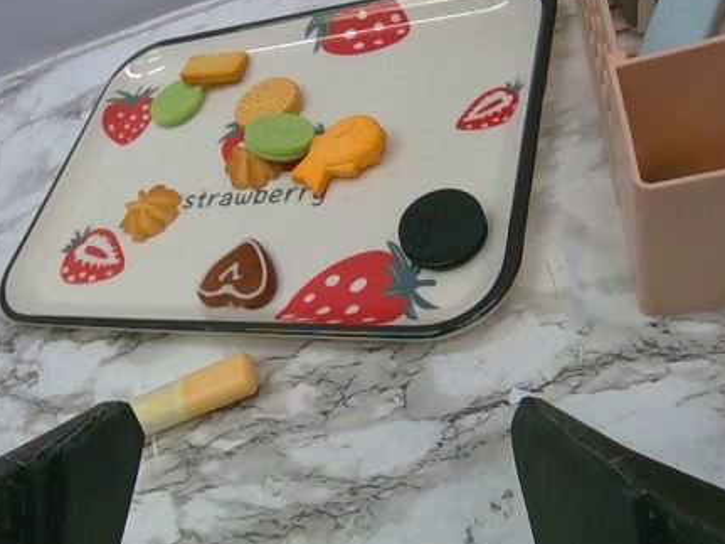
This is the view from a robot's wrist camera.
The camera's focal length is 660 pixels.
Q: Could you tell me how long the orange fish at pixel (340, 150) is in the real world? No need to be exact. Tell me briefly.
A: Somewhere around 6 centimeters.
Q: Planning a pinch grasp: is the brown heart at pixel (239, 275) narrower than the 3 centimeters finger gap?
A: no
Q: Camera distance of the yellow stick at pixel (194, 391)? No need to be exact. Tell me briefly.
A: Its depth is about 34 centimeters.
